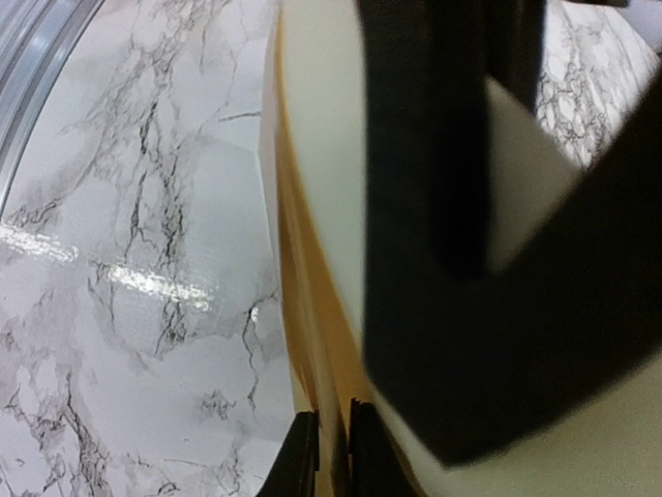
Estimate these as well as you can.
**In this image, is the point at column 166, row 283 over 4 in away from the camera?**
yes

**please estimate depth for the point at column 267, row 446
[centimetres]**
16.5 cm

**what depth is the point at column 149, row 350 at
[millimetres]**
156 mm

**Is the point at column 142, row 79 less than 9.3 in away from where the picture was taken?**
yes

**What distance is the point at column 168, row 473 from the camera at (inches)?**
5.9 in

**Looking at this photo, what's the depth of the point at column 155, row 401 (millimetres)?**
154 mm

